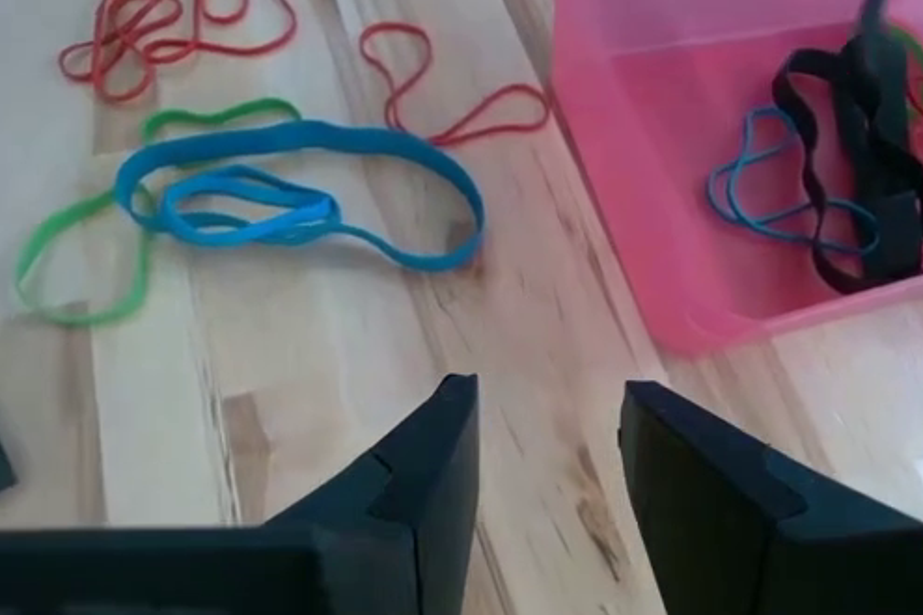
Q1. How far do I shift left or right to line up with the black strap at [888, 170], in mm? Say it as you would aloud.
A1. Right: one hundred eighty-five millimetres.

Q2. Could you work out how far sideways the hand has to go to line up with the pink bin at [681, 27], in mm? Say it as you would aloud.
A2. Right: eighty-nine millimetres.

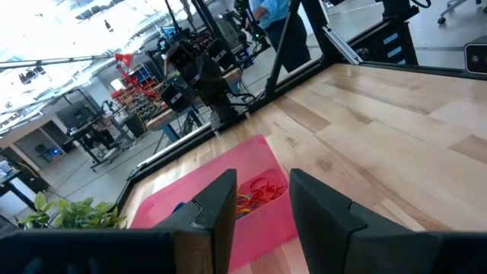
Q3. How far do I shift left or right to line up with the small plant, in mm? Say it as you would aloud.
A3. Left: two hundred fifty-seven millimetres.

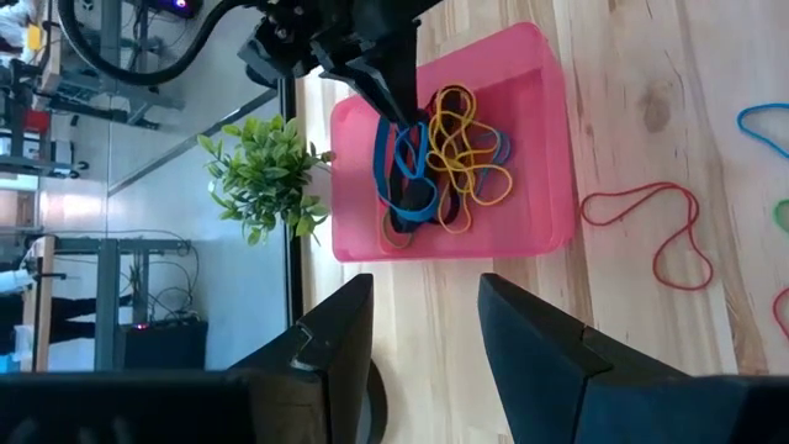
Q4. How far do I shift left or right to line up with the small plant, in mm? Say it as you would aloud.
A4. Left: one hundred sixty-two millimetres.

